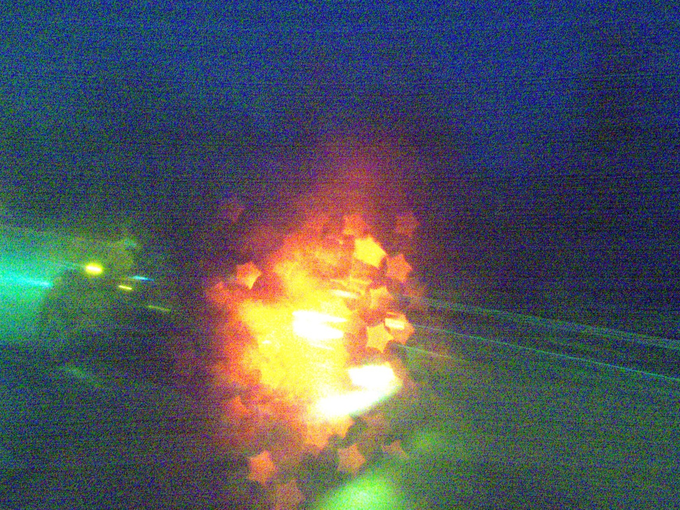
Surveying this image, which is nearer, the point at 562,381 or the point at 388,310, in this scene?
the point at 388,310

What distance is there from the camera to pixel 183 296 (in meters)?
3.74

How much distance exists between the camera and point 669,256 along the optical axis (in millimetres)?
30124

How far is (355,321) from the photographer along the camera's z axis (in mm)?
2773

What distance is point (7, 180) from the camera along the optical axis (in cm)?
6152

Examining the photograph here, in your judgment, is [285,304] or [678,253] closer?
[285,304]

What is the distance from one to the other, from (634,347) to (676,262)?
21992mm

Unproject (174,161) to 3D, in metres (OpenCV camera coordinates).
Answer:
(-25.25, -13.74, 63.88)

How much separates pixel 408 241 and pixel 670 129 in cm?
3457

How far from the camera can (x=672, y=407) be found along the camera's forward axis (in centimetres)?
686

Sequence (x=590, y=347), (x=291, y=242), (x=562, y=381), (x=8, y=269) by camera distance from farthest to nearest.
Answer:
1. (x=291, y=242)
2. (x=590, y=347)
3. (x=8, y=269)
4. (x=562, y=381)

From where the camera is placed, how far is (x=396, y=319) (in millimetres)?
2471

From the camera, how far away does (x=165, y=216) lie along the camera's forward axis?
4664cm

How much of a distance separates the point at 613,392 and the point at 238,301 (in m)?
7.23

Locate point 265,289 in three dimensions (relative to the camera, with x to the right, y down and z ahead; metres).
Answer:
(-0.62, 0.28, 3.49)

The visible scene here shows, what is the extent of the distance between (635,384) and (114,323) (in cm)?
973

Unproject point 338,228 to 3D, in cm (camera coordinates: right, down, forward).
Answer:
(-24, -268, 4526)

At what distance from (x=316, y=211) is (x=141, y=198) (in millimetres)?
36659

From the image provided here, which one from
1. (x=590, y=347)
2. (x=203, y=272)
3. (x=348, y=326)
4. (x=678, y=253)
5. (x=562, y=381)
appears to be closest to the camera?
(x=348, y=326)

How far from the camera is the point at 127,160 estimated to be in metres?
49.9

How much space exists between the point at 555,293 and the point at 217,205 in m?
34.0

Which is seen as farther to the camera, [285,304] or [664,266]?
[664,266]

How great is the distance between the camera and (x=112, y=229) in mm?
47506
